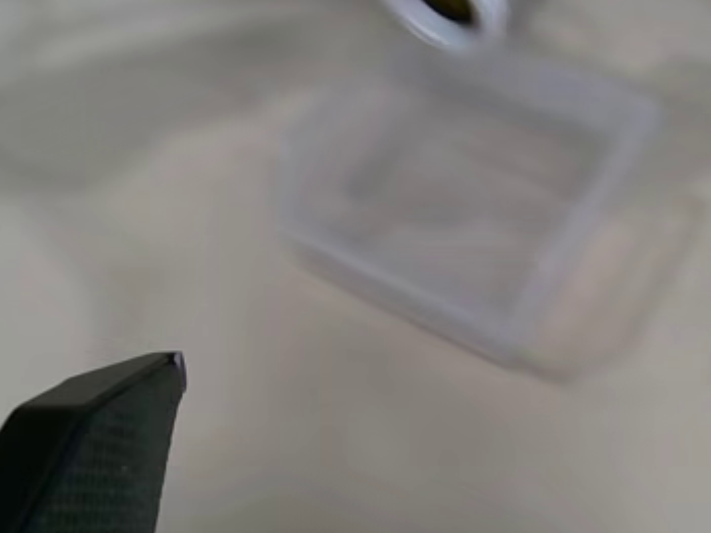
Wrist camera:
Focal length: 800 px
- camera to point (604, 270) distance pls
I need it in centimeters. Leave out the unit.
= 29
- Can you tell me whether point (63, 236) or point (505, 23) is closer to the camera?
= point (505, 23)
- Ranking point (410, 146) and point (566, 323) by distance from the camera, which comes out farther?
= point (410, 146)
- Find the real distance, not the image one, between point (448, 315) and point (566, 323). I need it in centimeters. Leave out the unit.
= 4
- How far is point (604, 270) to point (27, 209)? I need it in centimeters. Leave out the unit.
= 21
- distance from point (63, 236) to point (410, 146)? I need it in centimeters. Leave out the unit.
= 14
